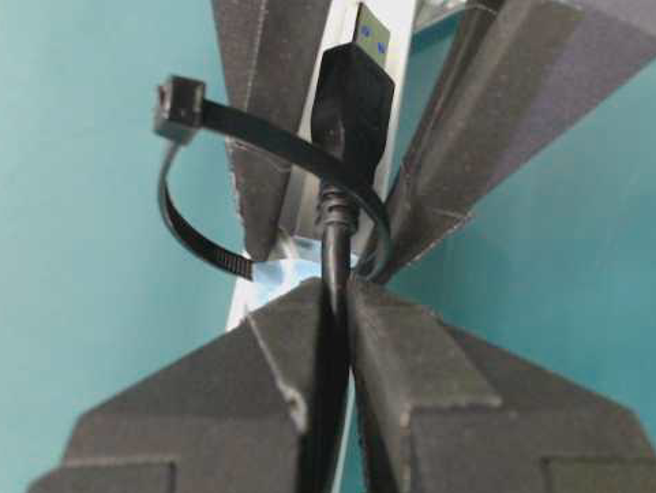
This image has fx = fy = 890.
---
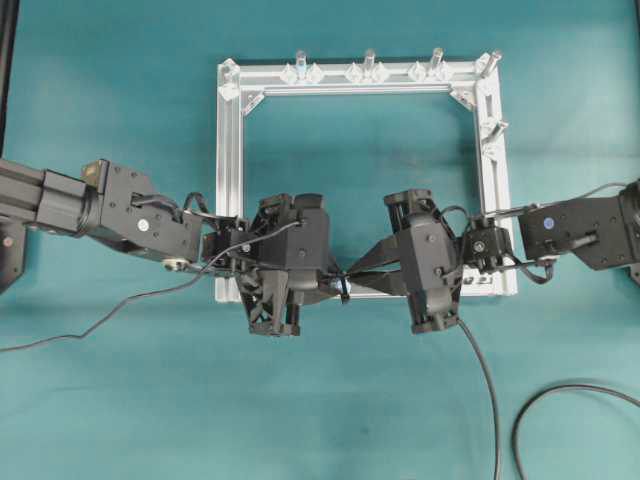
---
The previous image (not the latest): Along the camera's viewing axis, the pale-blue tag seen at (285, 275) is 18.4 centimetres out.
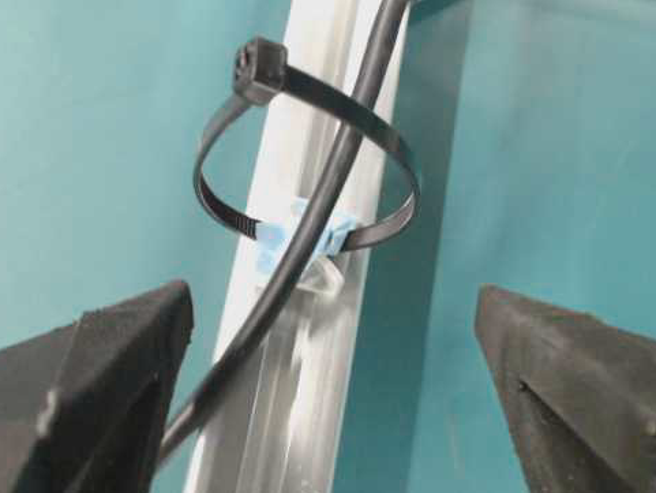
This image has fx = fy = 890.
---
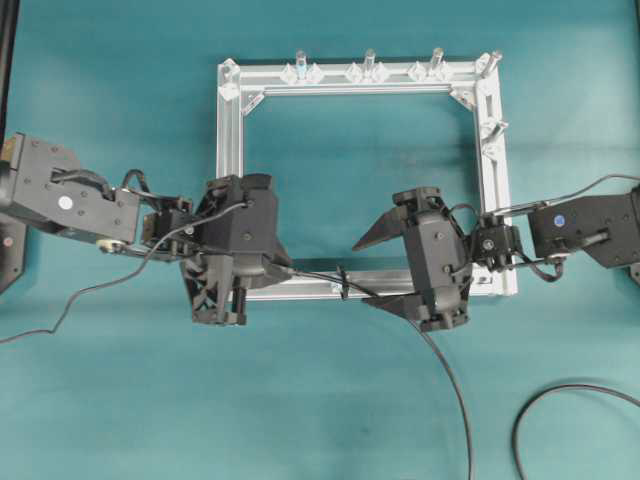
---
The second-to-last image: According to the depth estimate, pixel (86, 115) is 23.7 centimetres from the camera.
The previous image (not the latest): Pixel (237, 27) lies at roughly 25.5 centimetres from the camera.
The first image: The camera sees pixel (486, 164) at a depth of 14.4 centimetres.
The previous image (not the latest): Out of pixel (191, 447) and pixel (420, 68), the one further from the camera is pixel (420, 68).
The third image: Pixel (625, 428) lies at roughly 9.9 centimetres from the camera.
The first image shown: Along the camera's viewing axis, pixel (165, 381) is 9.8 centimetres out.
